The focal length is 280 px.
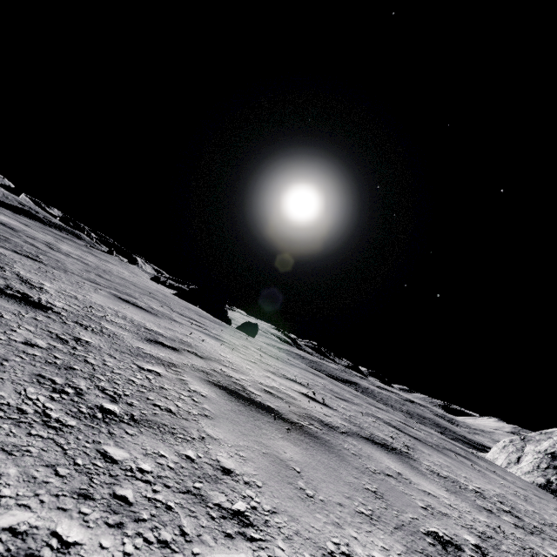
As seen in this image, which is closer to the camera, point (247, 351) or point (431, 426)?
point (247, 351)

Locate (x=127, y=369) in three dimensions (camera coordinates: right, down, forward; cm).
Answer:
(-106, 64, 195)

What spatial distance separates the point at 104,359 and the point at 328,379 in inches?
329

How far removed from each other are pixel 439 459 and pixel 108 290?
676 cm

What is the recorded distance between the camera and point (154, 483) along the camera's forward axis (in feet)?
3.26

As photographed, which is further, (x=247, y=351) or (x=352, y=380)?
(x=352, y=380)

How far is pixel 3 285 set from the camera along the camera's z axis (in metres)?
2.71

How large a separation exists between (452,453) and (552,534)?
286 cm

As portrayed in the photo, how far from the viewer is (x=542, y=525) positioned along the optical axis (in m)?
3.05

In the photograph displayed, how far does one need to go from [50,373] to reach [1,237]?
837 cm

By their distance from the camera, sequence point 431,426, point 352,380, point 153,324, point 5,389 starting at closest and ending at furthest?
1. point 5,389
2. point 153,324
3. point 431,426
4. point 352,380

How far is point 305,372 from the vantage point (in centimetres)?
829

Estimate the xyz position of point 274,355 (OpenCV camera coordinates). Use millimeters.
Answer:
(-125, 2467, 8922)

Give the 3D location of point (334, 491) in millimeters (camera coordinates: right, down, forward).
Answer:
(310, 1174, 1536)

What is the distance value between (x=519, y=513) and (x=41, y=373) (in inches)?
184

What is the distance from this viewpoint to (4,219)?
733 inches

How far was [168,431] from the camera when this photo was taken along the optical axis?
4.54 ft

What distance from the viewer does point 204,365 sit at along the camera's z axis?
3.12 meters

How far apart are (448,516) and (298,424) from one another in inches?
46.7

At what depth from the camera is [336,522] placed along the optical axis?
49.3 inches

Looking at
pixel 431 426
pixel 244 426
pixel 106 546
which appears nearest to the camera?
pixel 106 546

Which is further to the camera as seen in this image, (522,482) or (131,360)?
(522,482)

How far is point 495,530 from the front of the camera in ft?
6.90
